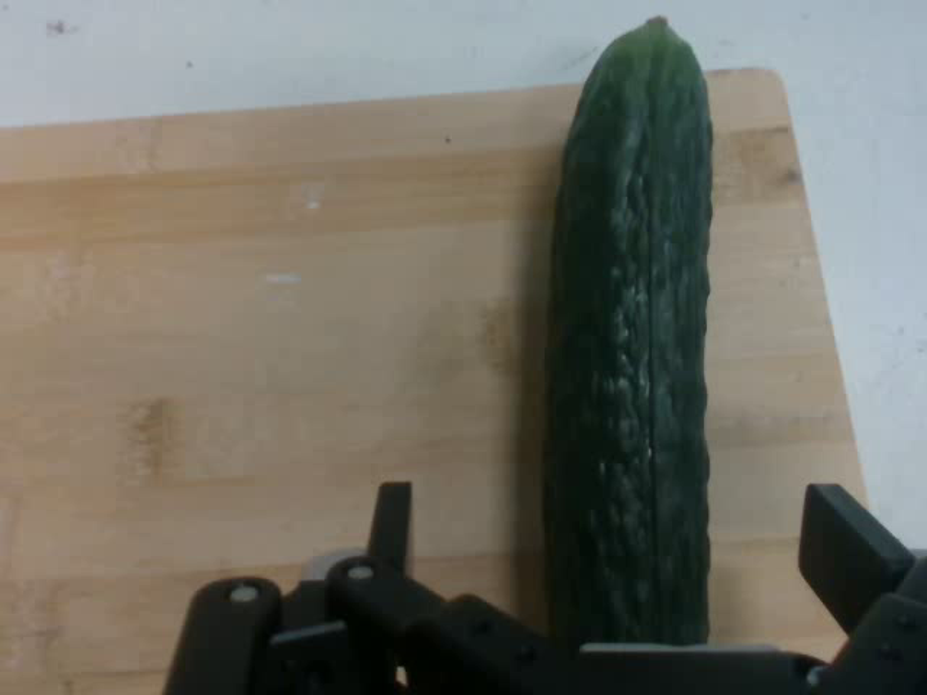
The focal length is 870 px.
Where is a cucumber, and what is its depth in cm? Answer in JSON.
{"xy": [626, 449], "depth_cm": 19.6}
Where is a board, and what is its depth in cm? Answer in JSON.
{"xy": [271, 312], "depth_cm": 24.4}
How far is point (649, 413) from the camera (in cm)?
19.8
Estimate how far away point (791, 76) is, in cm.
28.0
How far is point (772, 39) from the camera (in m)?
0.284
